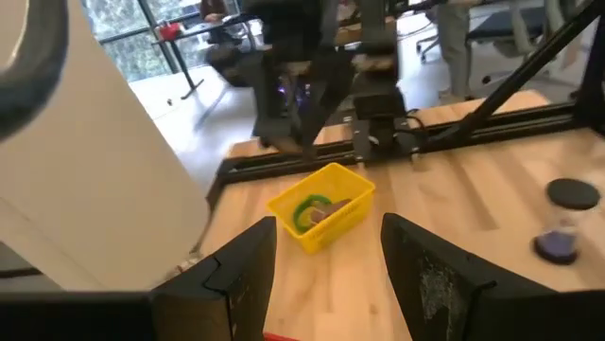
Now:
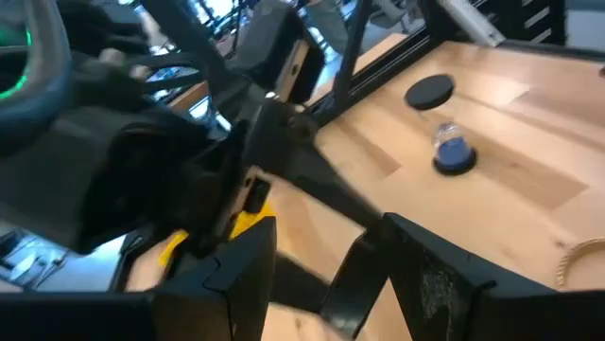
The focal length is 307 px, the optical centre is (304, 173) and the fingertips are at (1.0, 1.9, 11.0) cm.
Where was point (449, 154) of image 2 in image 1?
[553, 244]
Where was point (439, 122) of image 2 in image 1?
[561, 218]
